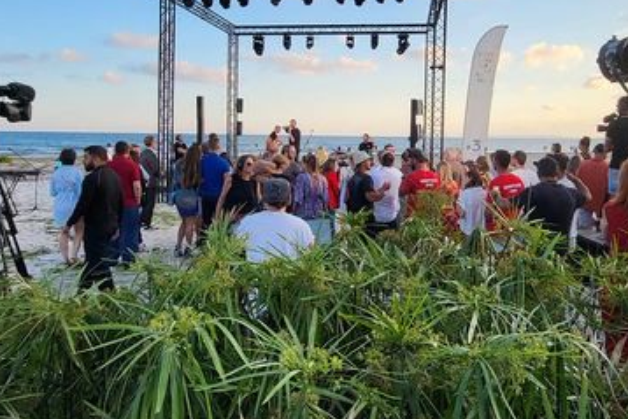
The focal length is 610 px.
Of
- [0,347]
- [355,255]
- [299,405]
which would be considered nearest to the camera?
[299,405]

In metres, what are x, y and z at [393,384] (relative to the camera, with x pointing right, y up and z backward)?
(0.16, -0.34, -1.22)

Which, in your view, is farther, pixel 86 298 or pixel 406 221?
pixel 406 221

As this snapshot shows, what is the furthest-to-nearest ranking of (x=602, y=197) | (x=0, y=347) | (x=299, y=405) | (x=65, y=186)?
(x=65, y=186) > (x=602, y=197) > (x=0, y=347) > (x=299, y=405)

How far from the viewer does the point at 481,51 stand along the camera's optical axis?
12.5m

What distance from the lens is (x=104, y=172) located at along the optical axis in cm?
560

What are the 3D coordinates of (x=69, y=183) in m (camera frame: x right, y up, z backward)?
(-2.78, 0.31, -7.17)

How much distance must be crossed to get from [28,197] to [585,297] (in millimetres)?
17242

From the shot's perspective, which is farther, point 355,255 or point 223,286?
point 355,255

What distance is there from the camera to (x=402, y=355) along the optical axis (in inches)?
48.6

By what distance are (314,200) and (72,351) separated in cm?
673

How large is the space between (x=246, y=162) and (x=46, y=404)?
205 inches

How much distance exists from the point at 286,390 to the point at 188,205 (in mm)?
6876

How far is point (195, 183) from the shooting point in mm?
7843

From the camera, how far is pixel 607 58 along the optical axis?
4.77m

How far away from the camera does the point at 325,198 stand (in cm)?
829

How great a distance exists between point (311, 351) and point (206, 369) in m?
0.22

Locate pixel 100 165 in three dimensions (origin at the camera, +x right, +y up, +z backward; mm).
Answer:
(-1991, 420, -5872)

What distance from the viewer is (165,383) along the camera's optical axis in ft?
3.59

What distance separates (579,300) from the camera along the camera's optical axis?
5.42 feet

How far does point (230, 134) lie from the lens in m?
19.0

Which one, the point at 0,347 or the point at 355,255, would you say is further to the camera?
the point at 355,255

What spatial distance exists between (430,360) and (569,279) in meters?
0.66
